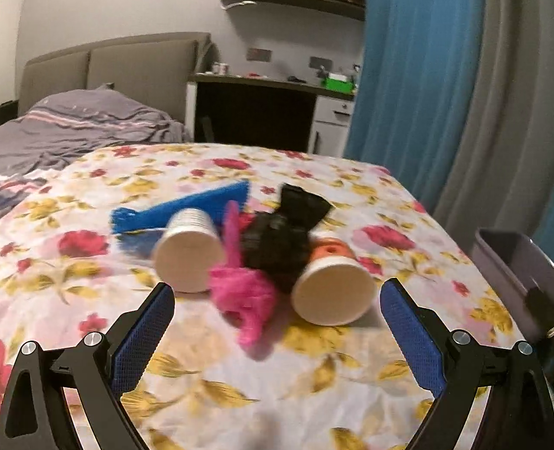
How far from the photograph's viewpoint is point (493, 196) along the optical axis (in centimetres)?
46.7

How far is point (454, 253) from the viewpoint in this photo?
14.65 inches

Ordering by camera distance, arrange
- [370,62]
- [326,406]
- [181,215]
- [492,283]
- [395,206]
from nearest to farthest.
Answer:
[326,406]
[181,215]
[492,283]
[395,206]
[370,62]

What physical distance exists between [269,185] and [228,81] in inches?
42.95

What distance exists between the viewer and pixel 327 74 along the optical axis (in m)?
1.67

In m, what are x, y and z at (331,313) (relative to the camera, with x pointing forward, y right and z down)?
(0.229, 0.049, 0.081)

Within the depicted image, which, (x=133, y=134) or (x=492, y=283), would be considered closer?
(x=492, y=283)

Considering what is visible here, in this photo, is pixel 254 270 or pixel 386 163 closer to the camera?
pixel 254 270

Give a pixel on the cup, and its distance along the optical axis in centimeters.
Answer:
[331,294], 22.0 centimeters

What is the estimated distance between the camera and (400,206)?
1.609 feet

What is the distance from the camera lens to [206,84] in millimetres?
1363

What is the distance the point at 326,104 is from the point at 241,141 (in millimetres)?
630

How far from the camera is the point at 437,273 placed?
32.2 cm

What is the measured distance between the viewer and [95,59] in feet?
4.36

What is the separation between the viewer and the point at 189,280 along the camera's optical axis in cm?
23.9

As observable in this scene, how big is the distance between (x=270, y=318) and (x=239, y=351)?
47 millimetres

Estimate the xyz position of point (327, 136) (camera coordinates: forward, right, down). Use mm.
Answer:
(1437, 289, -508)

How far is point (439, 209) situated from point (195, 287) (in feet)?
2.17
